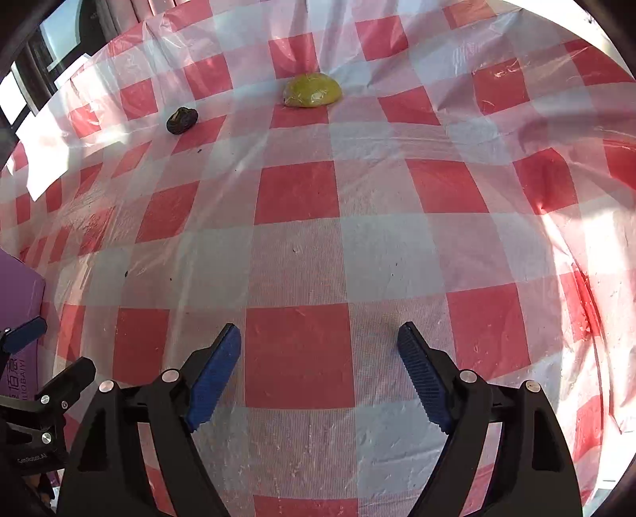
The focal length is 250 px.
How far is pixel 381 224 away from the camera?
15.0 centimetres

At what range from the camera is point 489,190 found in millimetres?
157

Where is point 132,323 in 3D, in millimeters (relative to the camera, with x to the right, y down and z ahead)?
(-133, 42, 135)

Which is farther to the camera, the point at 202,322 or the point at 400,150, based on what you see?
the point at 400,150

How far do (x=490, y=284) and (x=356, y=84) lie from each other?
25.3 centimetres

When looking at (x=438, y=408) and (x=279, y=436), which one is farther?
(x=279, y=436)

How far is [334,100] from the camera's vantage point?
218 millimetres

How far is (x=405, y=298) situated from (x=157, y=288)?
16.1cm

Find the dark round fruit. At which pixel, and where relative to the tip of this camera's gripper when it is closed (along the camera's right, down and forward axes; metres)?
(181, 119), offset (-0.159, -0.203, 0.084)

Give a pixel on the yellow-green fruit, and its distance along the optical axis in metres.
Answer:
(313, 91), 0.208 metres

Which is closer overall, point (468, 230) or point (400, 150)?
point (468, 230)

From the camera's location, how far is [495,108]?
140 mm

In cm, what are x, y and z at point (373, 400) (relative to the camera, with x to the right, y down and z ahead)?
(2.7, 6.8, 10.8)

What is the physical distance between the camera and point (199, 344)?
127 millimetres

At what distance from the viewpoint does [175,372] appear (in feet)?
0.232

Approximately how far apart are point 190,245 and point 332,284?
0.103 meters

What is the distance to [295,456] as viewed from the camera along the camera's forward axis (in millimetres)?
97

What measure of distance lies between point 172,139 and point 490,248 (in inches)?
13.17

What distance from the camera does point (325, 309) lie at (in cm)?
13.1
